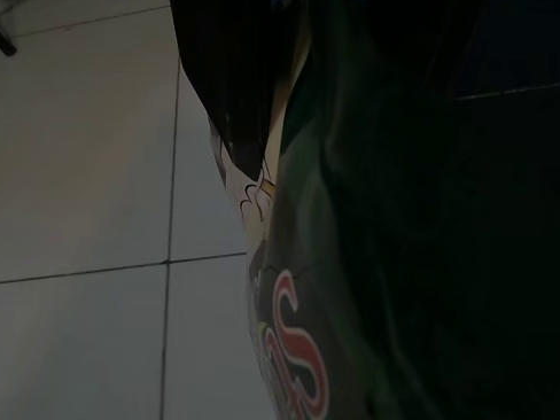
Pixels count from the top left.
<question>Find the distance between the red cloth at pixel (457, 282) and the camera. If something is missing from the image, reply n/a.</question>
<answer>n/a</answer>
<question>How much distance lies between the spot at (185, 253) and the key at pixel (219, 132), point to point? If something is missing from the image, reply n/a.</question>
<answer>n/a</answer>
